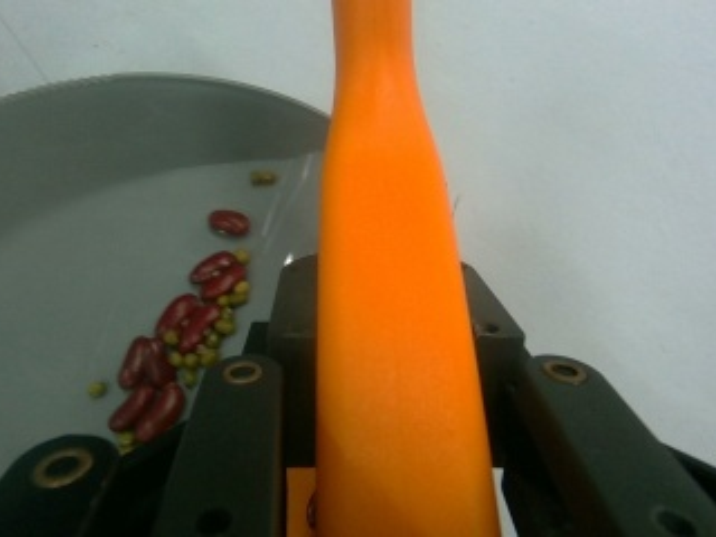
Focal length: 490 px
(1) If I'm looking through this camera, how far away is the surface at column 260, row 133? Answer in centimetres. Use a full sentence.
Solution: Relative to the camera, the surface at column 260, row 133 sits at a depth of 17.4 centimeters.
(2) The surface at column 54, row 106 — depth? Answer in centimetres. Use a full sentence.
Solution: The range from the camera to the surface at column 54, row 106 is 14.9 centimeters.
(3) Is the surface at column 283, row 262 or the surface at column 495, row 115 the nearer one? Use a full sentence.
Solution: Between the surface at column 283, row 262 and the surface at column 495, row 115, the one that comes first in depth is the surface at column 283, row 262.
